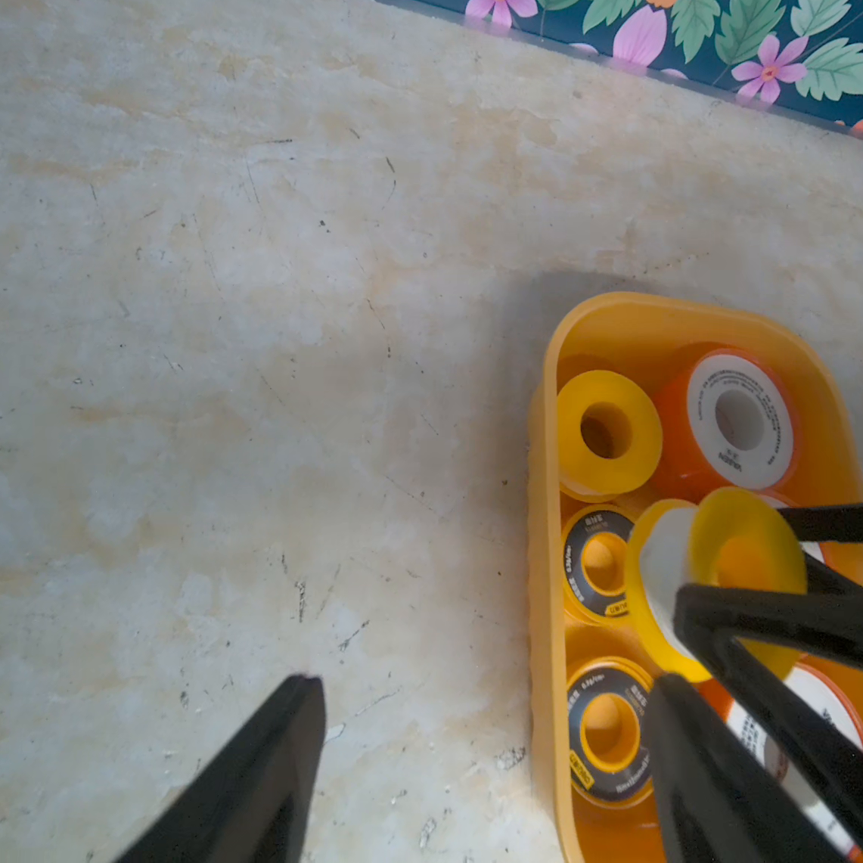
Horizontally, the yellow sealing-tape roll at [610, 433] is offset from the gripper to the right.
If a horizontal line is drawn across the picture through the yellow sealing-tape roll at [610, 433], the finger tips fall below it.
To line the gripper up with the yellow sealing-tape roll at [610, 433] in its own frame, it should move 5.9 centimetres to the right and 4.1 centimetres down.
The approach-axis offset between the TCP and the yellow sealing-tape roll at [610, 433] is 16.8 centimetres.
